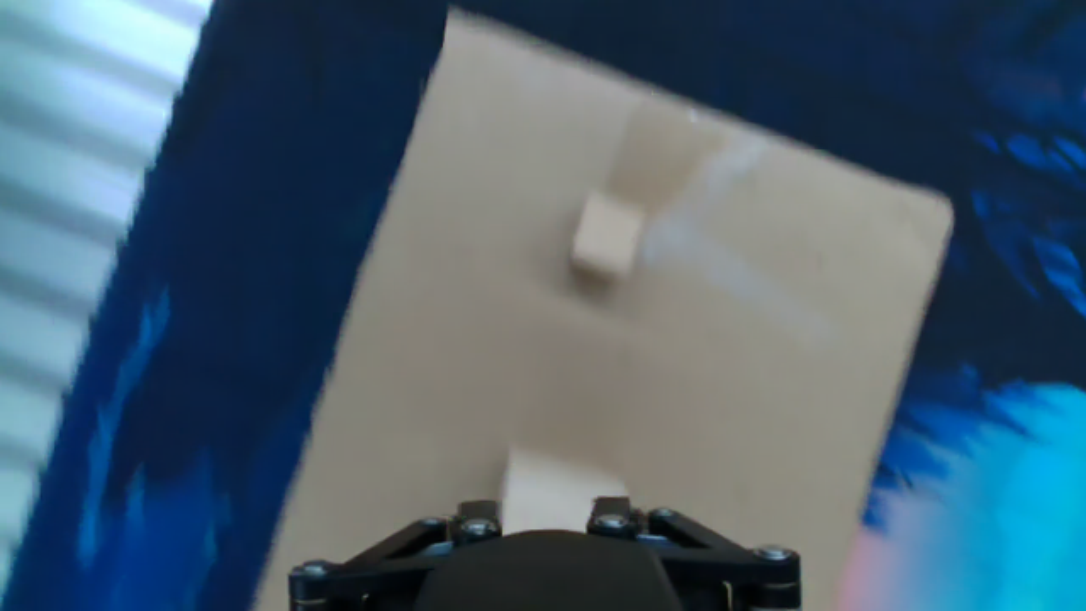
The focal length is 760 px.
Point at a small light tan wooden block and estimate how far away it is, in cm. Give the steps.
Pixel: (613, 219)
Endpoints: (577, 228), (637, 246)
Apparent size = √((637 - 577)² + (246 - 228)²) = 63 px
Actual size ≈ 3.1 cm
Distance from the camera = focal length · actual size / apparent size = 760 · 3.1 / 63 = 37.4 cm
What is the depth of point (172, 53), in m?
0.408
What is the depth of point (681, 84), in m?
0.420
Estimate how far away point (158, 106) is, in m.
0.407
